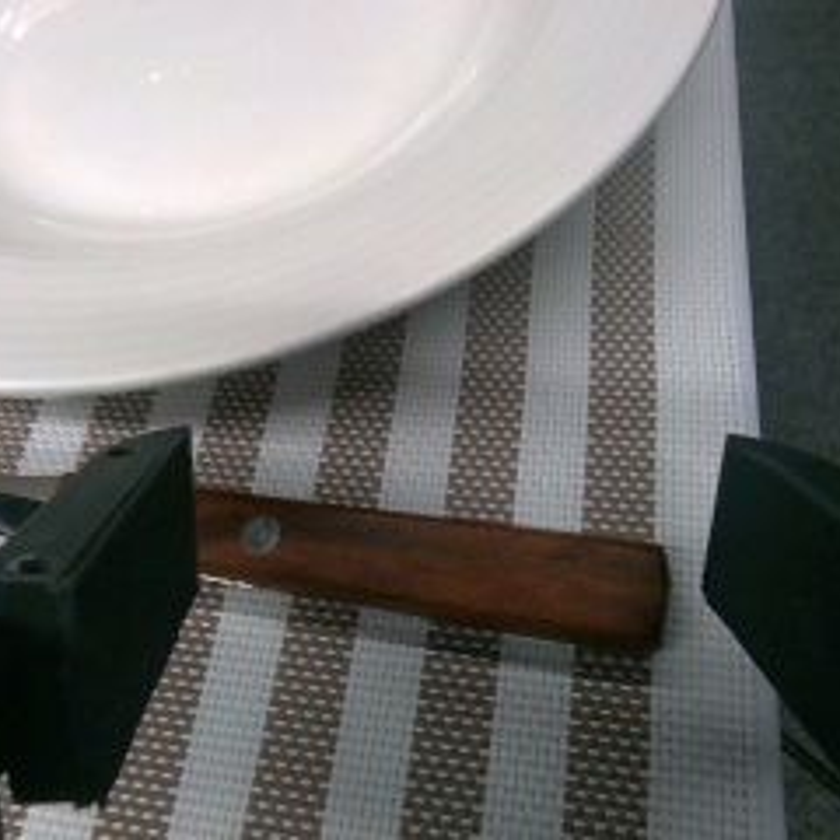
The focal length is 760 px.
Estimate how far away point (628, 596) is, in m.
0.112
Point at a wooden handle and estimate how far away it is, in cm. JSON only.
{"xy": [565, 586], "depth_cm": 11.4}
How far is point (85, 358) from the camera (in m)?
0.109
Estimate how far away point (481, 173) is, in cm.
12.1
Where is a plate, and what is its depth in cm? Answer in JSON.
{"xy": [5, 197], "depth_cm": 15.8}
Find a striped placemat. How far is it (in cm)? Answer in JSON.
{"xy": [533, 404], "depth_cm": 13.8}
